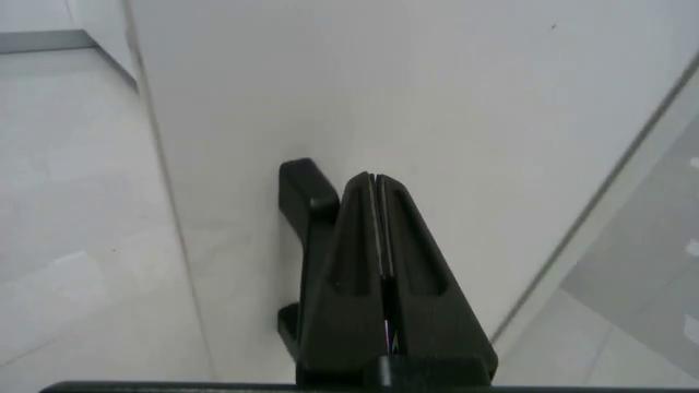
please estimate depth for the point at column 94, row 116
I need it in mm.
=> roughly 1288 mm
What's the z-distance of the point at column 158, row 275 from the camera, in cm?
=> roughly 90.7 cm
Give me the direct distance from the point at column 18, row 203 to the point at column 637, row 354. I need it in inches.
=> roughly 63.3 in
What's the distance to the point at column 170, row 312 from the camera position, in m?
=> roughly 0.826 m
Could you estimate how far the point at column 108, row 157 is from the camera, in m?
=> roughly 1.143 m
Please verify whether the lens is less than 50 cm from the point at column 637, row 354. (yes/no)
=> no
